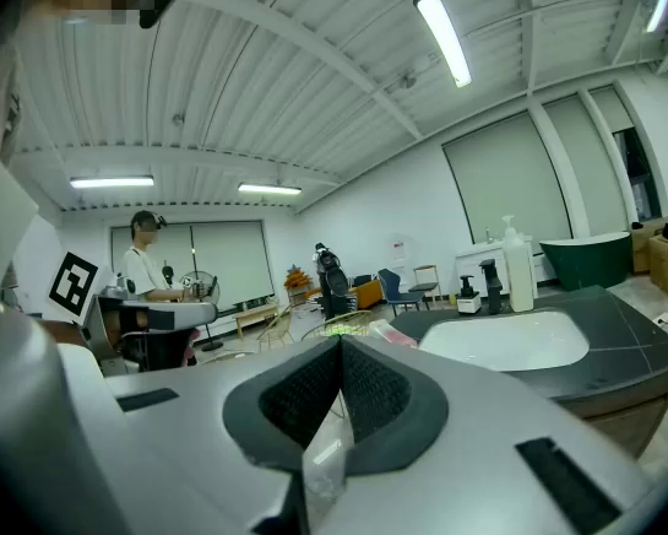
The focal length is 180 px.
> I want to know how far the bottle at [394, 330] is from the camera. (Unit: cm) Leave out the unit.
56.7
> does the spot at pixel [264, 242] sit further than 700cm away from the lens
Nope
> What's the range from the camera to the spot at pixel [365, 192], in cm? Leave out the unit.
361.1
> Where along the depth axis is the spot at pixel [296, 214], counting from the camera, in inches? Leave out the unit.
203.9
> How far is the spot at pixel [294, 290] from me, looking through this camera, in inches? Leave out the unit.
187.1
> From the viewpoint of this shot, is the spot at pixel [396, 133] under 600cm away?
Yep
